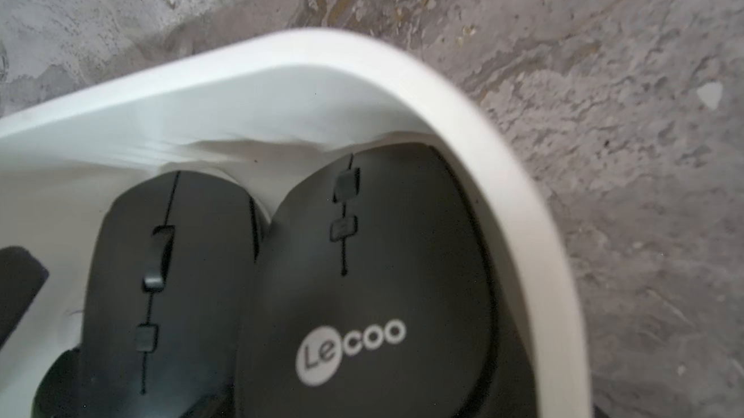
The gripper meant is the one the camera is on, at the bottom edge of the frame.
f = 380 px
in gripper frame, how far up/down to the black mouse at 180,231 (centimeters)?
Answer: Up by 2.6 centimeters.
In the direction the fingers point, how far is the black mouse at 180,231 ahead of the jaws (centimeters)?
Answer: Approx. 3.8 centimeters.
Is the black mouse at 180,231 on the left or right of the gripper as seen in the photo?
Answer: Left.
